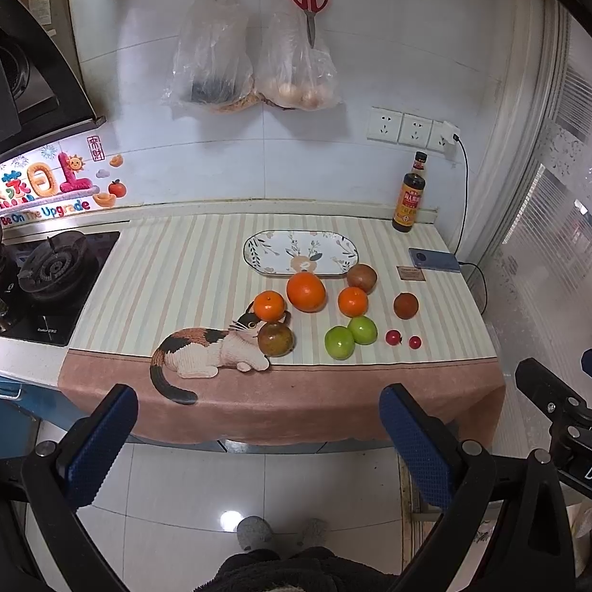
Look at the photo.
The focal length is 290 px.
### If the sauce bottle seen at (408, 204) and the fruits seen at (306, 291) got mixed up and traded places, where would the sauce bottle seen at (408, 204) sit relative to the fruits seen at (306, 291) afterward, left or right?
left

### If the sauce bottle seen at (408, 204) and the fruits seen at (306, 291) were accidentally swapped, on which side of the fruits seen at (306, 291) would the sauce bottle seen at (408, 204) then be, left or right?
left

